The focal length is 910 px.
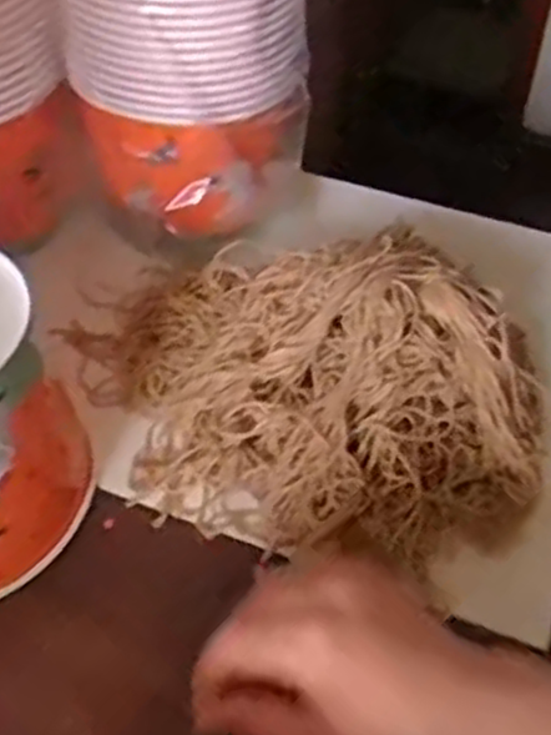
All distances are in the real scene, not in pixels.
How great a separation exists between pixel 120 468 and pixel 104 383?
0.064 meters

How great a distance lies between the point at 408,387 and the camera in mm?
531

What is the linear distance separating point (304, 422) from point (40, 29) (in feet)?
0.977

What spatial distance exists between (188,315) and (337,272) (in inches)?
4.35

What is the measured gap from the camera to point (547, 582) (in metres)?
0.512

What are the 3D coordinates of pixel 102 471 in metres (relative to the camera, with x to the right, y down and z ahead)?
(-0.104, 0.060, 0.560)

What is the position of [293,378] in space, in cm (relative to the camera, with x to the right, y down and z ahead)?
(1.1, 0.5, 53.3)

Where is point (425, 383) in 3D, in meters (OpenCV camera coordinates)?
(0.088, 0.008, 0.536)

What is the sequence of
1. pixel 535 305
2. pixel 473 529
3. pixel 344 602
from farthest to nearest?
pixel 535 305 > pixel 473 529 > pixel 344 602

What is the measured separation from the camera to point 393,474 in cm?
50.6

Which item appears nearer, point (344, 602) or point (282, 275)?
point (344, 602)

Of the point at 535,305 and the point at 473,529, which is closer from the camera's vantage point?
the point at 473,529

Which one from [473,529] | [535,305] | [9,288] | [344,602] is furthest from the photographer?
[535,305]

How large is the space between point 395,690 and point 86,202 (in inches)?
17.18

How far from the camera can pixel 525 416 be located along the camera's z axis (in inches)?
21.37

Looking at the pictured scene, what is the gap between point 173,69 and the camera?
1.769 ft

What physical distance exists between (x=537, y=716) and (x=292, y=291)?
295mm

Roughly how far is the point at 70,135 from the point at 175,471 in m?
0.258

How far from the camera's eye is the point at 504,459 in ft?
1.732

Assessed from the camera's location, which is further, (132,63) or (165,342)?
(165,342)

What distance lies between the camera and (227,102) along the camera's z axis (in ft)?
1.834

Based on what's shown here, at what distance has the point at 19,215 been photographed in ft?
2.094

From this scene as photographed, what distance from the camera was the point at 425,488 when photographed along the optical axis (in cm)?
52.2
